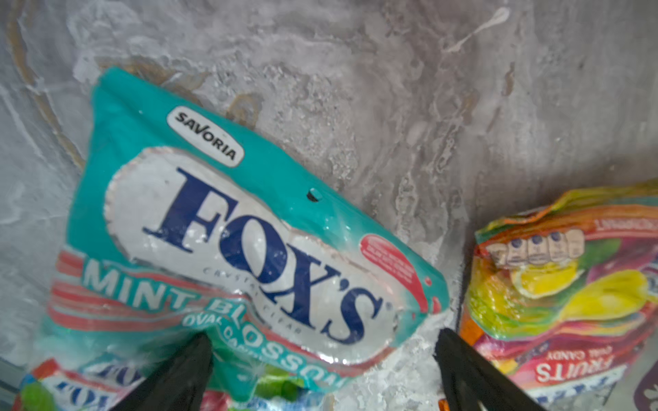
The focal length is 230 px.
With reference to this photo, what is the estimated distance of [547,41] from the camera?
9.7cm

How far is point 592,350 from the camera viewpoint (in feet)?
0.42

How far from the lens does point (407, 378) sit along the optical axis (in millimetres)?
154

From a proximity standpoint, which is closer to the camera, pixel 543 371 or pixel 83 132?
pixel 83 132

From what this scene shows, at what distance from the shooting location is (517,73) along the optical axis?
9.9cm

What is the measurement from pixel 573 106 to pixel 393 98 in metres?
0.09

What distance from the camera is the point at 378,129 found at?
0.10 m

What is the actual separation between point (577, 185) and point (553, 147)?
0.03m

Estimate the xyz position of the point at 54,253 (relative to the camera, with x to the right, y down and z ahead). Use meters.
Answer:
(-0.103, 0.015, 0.088)

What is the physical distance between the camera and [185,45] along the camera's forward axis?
0.07m

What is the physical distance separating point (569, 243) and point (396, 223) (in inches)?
2.92

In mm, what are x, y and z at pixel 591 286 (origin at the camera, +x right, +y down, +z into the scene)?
(129, 33, 110)

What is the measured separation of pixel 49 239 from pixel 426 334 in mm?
188

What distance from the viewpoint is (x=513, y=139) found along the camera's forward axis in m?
0.11

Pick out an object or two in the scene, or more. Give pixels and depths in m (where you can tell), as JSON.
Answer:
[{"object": "orange-pink snack", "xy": [570, 295], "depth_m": 0.109}, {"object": "teal-red mint snack", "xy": [231, 231]}]

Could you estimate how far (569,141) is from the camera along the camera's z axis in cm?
11.5

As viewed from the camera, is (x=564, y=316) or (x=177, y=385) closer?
(x=177, y=385)

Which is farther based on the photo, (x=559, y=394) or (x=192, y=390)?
(x=559, y=394)
